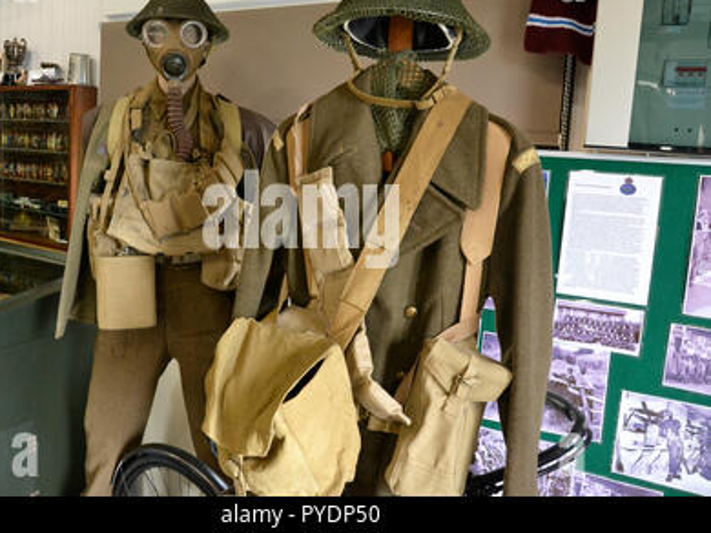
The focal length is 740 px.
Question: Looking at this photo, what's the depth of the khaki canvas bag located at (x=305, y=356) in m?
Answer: Approximately 1.24 meters.

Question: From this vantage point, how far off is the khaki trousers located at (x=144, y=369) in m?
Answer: Approximately 1.91 meters.

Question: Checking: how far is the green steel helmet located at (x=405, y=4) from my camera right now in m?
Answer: Approximately 1.25 meters.

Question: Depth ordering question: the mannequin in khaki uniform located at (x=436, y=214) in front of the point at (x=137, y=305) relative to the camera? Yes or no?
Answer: Yes.

